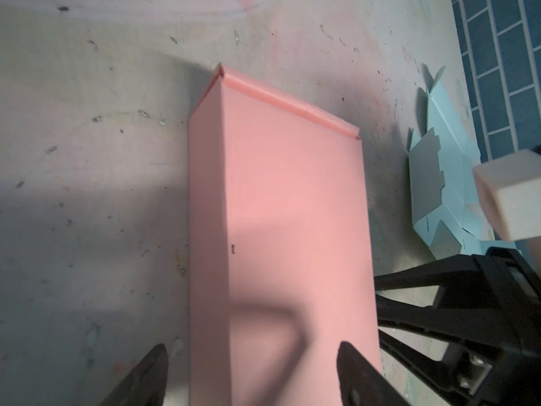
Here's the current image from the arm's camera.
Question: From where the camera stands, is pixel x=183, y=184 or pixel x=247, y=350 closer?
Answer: pixel x=247, y=350

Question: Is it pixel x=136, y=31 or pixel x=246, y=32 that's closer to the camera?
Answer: pixel x=136, y=31

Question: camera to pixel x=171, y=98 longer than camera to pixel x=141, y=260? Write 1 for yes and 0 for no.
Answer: 1

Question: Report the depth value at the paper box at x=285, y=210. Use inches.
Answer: 4.4

